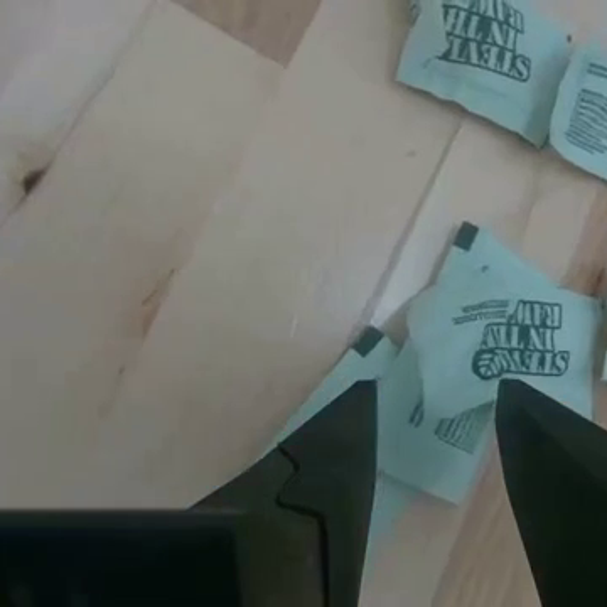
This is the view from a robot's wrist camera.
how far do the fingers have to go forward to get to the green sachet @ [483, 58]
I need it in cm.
Approx. 5.5 cm.
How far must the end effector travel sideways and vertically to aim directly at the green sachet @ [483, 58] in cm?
1.4 cm to the right, 6.6 cm up.
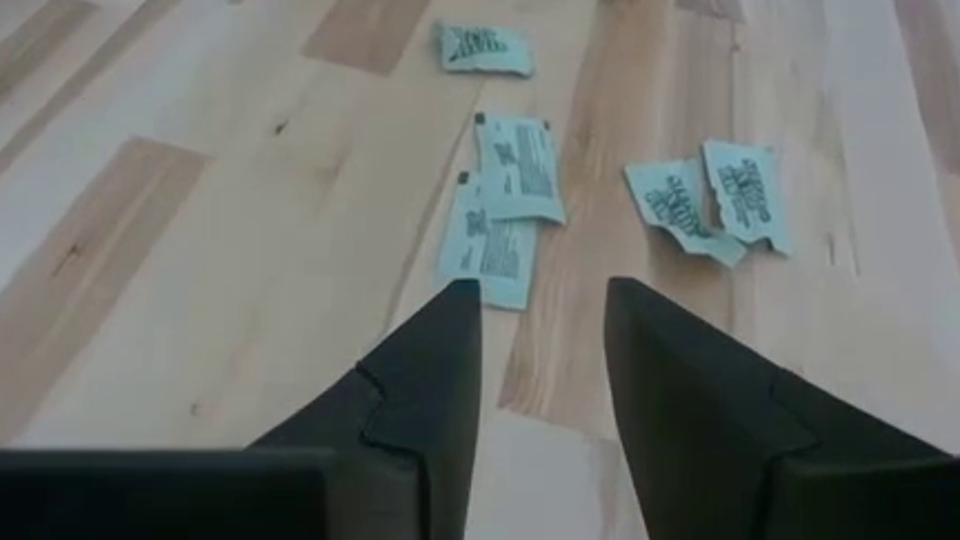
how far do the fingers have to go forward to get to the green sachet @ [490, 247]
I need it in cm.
Approx. 16.0 cm.
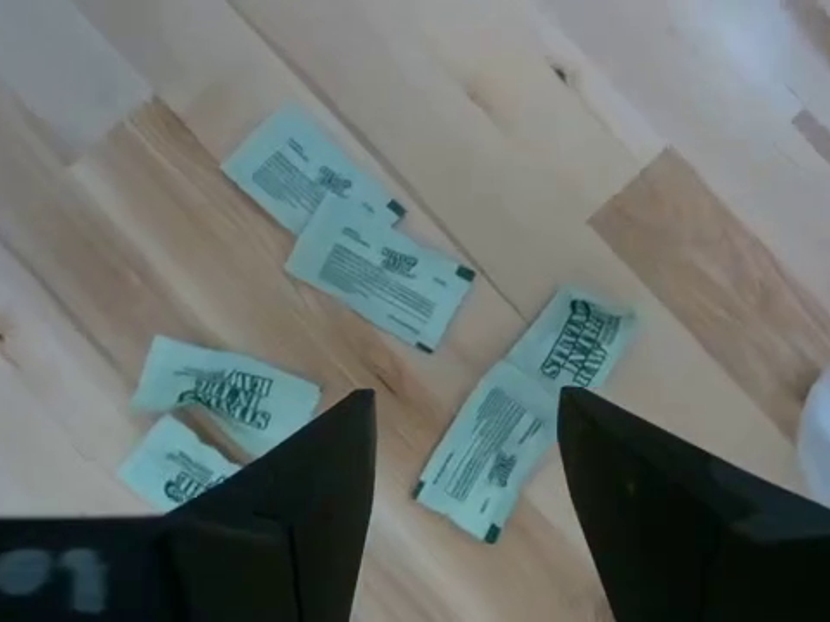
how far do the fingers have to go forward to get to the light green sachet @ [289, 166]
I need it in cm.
Approx. 11.9 cm.
